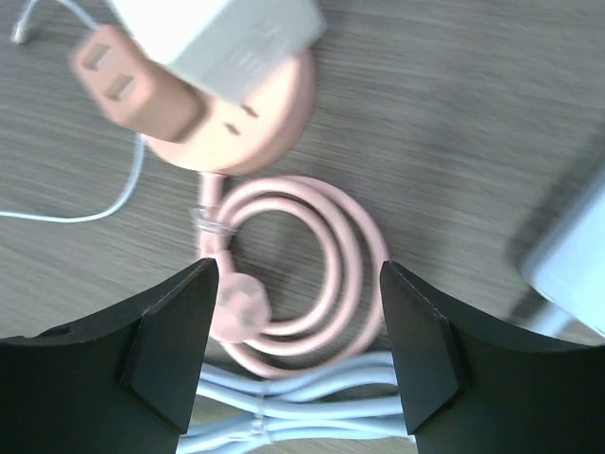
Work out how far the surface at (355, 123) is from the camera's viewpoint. Approx. 19.5 centimetres
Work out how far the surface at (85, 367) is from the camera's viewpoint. Approx. 6.1 centimetres
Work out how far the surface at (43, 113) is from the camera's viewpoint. Approx. 25.9 centimetres
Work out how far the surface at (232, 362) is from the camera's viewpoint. Approx. 22.4 centimetres
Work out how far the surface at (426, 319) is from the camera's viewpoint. Approx. 9.4 centimetres
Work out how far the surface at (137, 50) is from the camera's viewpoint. Approx. 15.1 centimetres
